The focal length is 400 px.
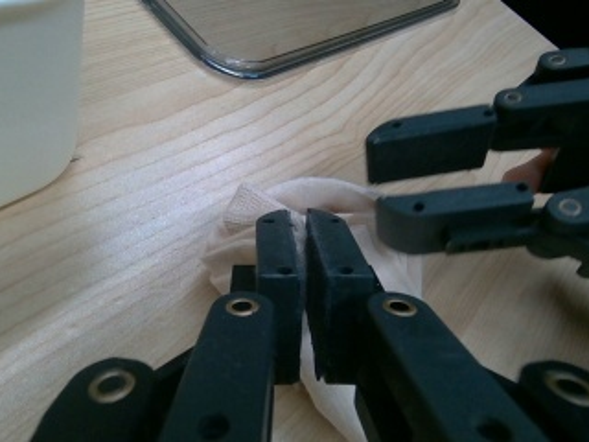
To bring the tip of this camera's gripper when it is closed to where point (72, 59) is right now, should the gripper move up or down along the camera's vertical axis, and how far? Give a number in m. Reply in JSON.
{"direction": "up", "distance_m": 0.050}

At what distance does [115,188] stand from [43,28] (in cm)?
7.2

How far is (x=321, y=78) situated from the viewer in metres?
0.237

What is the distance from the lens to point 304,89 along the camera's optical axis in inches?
8.85

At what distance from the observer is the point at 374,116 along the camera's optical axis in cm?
23.9

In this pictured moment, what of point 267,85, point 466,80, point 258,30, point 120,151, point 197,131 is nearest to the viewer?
point 120,151

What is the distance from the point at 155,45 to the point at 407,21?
0.211 m

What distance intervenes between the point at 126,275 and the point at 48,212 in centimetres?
3.5

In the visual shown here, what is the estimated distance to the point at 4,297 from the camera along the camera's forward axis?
113 millimetres

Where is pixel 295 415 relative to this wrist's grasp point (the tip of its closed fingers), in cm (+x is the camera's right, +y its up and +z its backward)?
(0.1, -5.5, -1.4)

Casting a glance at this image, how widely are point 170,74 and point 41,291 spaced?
0.118 meters

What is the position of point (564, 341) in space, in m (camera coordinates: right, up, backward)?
(0.133, -0.060, -0.210)

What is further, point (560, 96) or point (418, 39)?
point (418, 39)

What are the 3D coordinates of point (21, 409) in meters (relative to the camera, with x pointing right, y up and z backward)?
(-0.075, -0.052, -0.102)

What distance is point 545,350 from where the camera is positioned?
201mm

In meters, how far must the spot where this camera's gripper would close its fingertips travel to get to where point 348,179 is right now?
0.097

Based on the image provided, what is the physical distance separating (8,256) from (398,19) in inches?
12.12

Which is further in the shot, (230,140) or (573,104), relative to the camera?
(230,140)

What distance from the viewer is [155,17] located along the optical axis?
20.4 cm

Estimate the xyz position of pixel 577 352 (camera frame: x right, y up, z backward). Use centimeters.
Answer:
(13.9, -6.5, -20.9)

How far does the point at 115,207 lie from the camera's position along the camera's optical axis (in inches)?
5.62

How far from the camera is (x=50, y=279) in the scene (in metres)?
0.121

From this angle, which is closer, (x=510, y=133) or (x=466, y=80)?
(x=510, y=133)

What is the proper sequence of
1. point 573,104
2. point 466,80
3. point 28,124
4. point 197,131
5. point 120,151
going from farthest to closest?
point 466,80
point 197,131
point 120,151
point 573,104
point 28,124

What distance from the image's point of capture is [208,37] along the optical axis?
213 mm

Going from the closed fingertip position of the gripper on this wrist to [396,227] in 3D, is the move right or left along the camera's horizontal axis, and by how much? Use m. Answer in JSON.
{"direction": "right", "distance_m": 0.027}

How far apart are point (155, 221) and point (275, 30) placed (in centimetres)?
15.6
